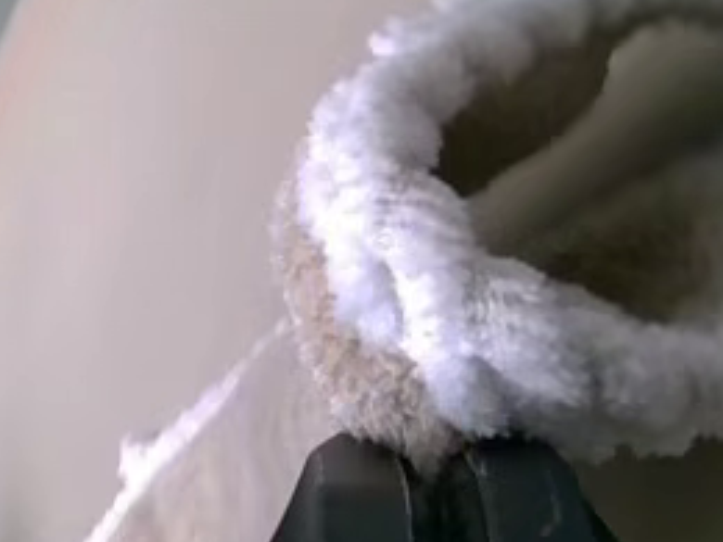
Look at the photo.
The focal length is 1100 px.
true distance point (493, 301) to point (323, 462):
0.02m.
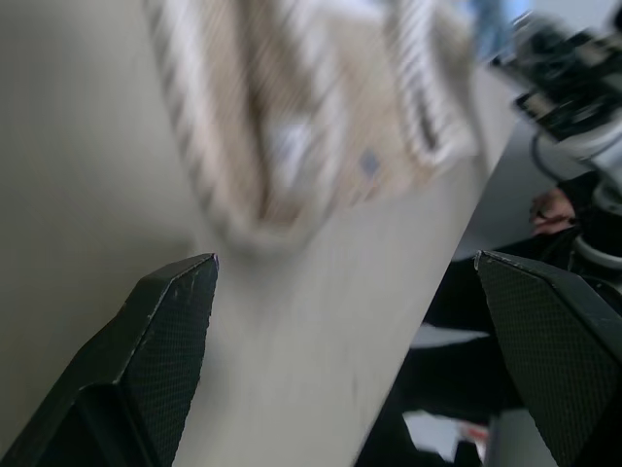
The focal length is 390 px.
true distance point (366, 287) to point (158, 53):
0.14m.
